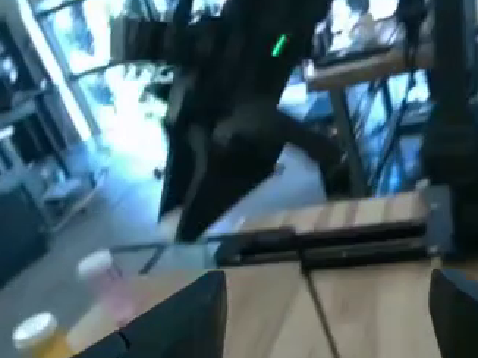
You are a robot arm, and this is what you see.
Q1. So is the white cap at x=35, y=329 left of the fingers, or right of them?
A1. My answer: left.

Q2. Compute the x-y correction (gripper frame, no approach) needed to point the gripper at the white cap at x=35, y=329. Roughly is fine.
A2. Move the gripper 18cm to the left and 13cm down.

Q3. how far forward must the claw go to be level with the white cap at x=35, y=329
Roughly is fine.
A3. Close to 17cm.

